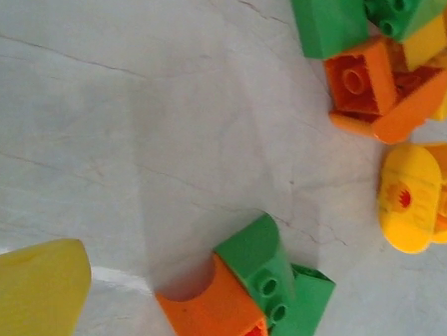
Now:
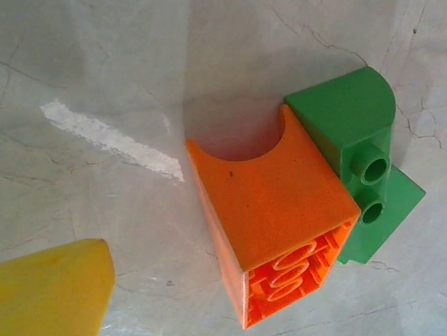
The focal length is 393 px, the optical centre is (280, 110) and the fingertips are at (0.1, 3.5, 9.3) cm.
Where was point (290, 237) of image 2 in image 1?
out of view
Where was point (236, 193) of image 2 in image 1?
[189, 322]
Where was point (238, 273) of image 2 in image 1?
out of view
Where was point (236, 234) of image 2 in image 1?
out of view
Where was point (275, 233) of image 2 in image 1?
out of view
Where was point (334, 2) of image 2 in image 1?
[231, 186]
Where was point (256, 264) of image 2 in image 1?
out of view
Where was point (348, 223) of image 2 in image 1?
[260, 324]
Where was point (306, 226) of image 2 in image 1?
[230, 333]
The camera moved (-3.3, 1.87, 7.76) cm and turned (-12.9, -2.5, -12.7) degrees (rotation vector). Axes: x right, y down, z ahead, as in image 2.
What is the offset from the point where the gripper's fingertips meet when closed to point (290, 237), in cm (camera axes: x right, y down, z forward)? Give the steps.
In image 1: out of view, so can't triangulate
Depth ≈ 8.9 cm
Right of the camera = (x − centre x) × depth / focal length = (290 − 280) × 8.9 / 393 = 0.2 cm
Down from the camera = (y − centre y) × depth / focal length = (237 − 110) × 8.9 / 393 = 2.9 cm
From the fingertips = (right, down, depth) − fingertips = (0.2, 2.9, 8.9) − (0.1, 3.5, 9.3) = (0.1, -0.6, -0.4) cm
Between the fingers? yes
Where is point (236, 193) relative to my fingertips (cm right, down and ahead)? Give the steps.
In image 1: (189, 322)
Lens distortion: small
Without the rotation = (189, 322) rotated by (12.9, 2.5, 12.7) degrees = (182, 197)
Disparity in x = 182 − 236 = -54 px
Pixels from centre = 182 − 280 = -98 px
Depth = (focal length × move right − pixels from centre × move ahead) / disparity = (393 × (-3.3) − (-98) × 7.76) / (-54) = (-1296.9 − (-760.48)) / (-54) = -536.42 / (-54) = 9.9 cm
Right of the camera = (x − centre x) × depth / focal length = (236 − 280) × 9.9 / 393 = -1.1 cm
Down from the camera = (y − centre y) × depth / focal length = (193 − 110) × 9.9 / 393 = 2.1 cm
From the fingertips = (right, down, depth) − fingertips = (-1.1, 2.1, 9.9) − (0.1, 3.5, 9.3) = (-1.2, -1.4, 0.6) cm
Between the fingers? maybe
